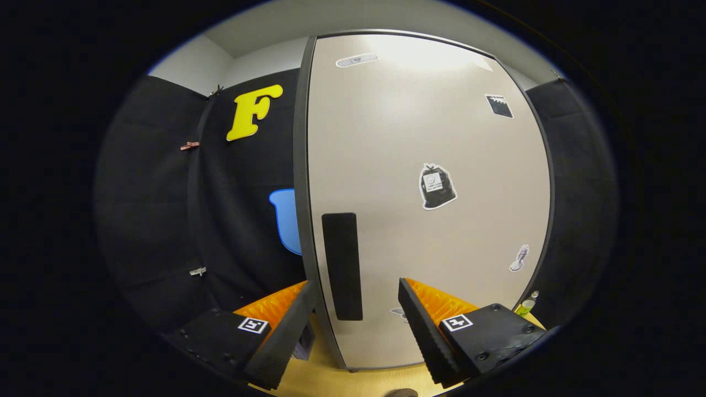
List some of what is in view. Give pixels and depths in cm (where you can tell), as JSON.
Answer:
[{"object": "small bottle", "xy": [527, 304]}, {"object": "dark vertical handle", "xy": [342, 264], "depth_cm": 17.5}, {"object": "shoe cabinet door", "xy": [420, 165], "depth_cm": 16.7}]

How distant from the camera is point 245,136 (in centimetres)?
60.1

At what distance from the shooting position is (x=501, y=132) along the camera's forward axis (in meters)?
0.154

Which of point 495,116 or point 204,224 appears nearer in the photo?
point 495,116

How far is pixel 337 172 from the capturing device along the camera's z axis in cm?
17.1

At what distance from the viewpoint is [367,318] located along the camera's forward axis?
186mm

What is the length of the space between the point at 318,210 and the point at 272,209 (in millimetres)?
518

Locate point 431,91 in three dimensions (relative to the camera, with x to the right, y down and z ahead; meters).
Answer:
(0.086, -0.152, 0.156)

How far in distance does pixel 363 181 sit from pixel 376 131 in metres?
0.060

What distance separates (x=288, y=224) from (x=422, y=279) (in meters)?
0.481

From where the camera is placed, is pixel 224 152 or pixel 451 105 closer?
pixel 451 105

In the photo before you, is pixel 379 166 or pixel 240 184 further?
pixel 240 184

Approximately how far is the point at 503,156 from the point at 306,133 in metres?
0.233

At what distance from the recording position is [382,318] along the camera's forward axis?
0.186 meters

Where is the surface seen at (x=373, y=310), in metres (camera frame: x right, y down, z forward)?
(0.020, 0.145, 0.185)

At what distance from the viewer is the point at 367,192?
0.564ft

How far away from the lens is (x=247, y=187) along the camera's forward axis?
613mm

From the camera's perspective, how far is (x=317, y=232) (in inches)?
6.90
